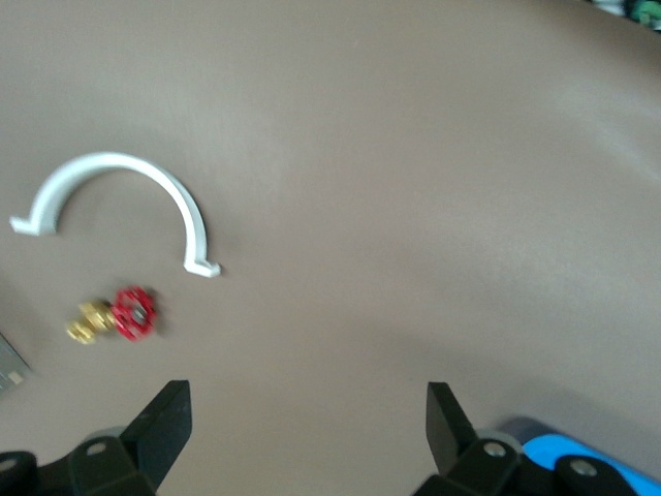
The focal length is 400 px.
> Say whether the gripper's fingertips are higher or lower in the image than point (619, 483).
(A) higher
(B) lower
A
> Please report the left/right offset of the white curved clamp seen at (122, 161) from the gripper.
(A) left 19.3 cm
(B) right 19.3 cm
A
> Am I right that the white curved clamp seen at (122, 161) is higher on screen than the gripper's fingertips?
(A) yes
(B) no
A
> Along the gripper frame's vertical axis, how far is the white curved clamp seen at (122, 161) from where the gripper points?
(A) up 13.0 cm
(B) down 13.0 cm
A
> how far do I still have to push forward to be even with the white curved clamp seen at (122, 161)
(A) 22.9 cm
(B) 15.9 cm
A
